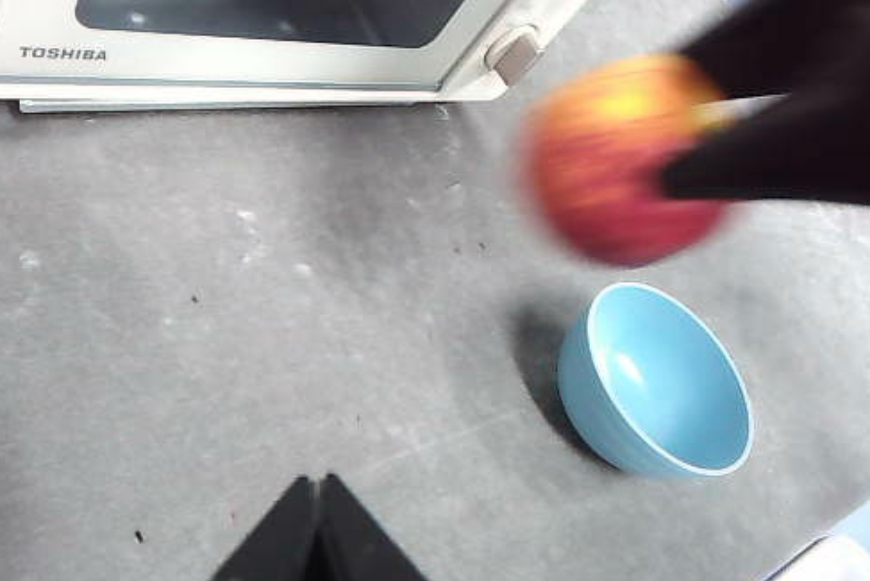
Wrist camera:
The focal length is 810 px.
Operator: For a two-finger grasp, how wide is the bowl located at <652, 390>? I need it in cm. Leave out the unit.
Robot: 11.3
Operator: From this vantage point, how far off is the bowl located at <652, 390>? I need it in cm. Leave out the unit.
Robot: 52.4
